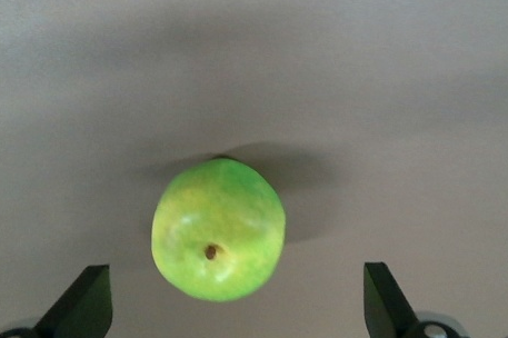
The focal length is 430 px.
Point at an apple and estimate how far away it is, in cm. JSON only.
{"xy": [218, 228], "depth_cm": 23.3}
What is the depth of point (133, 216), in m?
0.31
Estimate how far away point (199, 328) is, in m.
0.34
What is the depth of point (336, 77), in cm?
27.1
